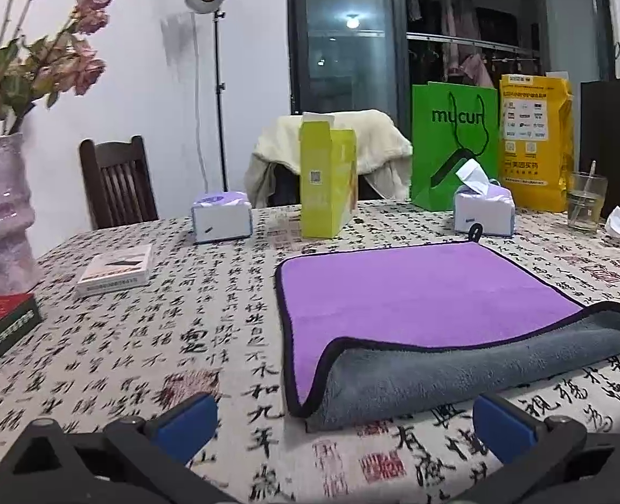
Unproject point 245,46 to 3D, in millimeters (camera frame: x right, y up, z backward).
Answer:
(-352, 1076, -1894)

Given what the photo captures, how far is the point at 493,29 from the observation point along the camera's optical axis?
3.006 meters

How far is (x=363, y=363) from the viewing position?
0.237 meters

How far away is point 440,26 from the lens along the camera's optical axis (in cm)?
302.0

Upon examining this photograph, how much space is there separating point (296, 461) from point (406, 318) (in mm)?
185

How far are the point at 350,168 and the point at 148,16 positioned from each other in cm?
136.0

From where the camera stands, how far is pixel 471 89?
0.743 metres

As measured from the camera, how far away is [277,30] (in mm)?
1946

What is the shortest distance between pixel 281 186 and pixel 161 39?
95.4cm

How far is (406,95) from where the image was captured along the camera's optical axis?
2.202 meters

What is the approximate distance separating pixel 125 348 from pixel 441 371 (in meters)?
0.267

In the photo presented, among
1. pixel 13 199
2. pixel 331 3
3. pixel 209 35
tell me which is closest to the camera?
pixel 13 199

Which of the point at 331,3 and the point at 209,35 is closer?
the point at 209,35

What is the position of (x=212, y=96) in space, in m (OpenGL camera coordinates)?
(-0.486, 0.770, -1.841)

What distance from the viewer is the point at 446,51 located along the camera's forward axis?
2987 millimetres

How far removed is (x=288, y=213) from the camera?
2.784ft

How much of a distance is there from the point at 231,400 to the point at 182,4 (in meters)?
2.067

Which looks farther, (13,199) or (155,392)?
(13,199)

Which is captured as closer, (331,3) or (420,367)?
(420,367)

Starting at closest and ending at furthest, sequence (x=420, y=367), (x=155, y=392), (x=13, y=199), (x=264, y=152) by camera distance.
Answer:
(x=420, y=367), (x=155, y=392), (x=13, y=199), (x=264, y=152)

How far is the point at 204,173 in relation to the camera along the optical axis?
6.296 feet

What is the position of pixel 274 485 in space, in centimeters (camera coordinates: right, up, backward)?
(-2.0, -11.8, -18.1)

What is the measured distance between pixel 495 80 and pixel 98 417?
3469mm
